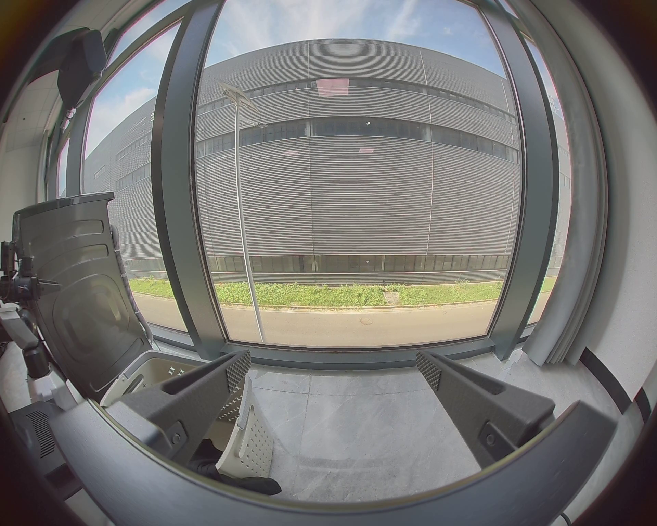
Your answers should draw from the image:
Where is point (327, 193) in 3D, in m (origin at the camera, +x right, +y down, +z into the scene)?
(-0.006, -0.279, 0.695)

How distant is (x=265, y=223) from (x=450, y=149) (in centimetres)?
89.4

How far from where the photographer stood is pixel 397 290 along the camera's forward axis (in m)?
0.822

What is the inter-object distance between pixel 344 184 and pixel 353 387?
82.2 cm

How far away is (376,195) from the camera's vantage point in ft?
2.266

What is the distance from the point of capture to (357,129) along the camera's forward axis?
62.3 centimetres

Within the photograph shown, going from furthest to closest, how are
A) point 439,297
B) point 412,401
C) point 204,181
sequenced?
1. point 439,297
2. point 204,181
3. point 412,401

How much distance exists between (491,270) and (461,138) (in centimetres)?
67.7

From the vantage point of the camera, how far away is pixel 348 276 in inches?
31.77

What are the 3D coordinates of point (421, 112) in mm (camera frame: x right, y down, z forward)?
(395, -645, 564)

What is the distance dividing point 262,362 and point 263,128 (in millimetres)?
1028

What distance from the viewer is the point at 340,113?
589mm

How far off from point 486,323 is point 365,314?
2.435 ft

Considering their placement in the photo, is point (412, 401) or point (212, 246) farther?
point (212, 246)

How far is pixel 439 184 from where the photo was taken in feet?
2.179

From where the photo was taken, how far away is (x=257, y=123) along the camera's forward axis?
594mm

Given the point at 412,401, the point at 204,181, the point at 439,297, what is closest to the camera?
the point at 412,401

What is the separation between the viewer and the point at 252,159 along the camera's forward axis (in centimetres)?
66.3

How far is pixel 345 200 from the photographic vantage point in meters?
0.698

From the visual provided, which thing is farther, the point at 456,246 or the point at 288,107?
the point at 456,246

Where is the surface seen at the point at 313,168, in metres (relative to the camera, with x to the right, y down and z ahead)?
(-0.063, -0.384, 0.673)

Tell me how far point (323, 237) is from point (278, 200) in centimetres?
24.4

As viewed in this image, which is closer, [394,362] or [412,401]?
[412,401]
